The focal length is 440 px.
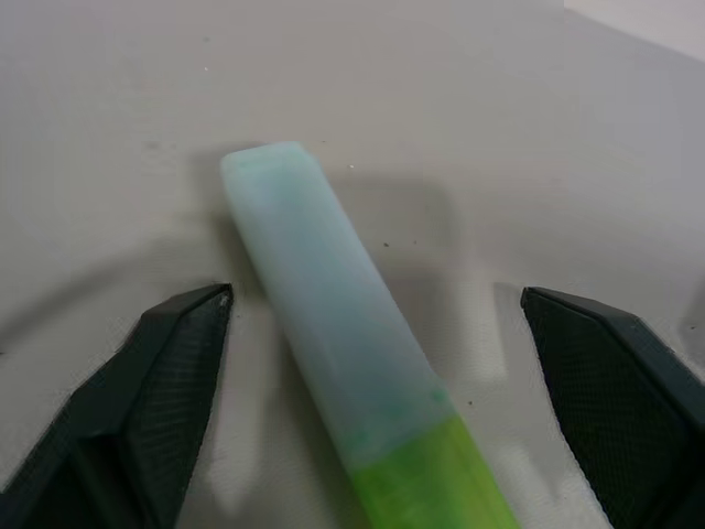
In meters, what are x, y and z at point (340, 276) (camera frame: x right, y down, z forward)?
(-0.002, 0.002, 0.094)

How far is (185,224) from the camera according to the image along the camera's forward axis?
10.8 cm

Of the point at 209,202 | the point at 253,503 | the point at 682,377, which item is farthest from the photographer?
the point at 209,202

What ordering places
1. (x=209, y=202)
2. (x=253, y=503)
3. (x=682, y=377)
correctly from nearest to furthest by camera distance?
(x=682, y=377) → (x=253, y=503) → (x=209, y=202)

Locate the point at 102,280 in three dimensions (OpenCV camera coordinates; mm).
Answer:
(-56, 3, 98)

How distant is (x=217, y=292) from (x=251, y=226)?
0.017 metres

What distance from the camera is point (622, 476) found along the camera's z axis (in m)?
0.068

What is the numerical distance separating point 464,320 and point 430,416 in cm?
3.4

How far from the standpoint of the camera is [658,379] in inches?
2.45

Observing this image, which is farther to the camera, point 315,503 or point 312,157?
point 312,157

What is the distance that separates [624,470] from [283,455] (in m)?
0.062

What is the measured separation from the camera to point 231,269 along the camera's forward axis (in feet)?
0.345

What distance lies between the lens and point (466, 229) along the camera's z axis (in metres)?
0.124

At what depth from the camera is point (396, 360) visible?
88mm

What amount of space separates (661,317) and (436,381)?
81 mm

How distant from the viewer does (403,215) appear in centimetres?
12.2

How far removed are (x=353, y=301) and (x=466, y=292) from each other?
0.038m

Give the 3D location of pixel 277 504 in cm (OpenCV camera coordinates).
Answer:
(-1.5, 4.7, 8.6)

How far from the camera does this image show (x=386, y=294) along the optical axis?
9.9 cm

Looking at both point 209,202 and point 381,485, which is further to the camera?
point 209,202

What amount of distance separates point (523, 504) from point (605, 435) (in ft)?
0.108

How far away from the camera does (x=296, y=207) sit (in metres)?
0.101

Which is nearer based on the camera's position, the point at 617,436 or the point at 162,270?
the point at 617,436
